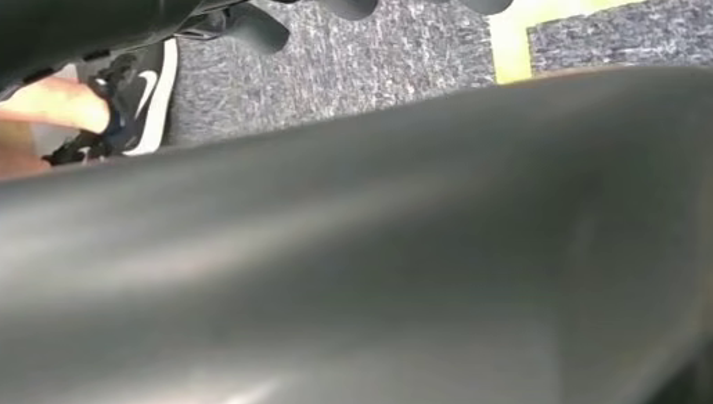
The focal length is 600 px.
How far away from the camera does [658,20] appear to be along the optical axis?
0.62 metres

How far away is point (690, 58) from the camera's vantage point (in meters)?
0.61

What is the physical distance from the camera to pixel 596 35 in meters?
0.66

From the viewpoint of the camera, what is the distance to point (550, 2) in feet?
2.25

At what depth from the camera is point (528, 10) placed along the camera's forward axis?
70.2cm

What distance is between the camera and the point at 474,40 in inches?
29.59
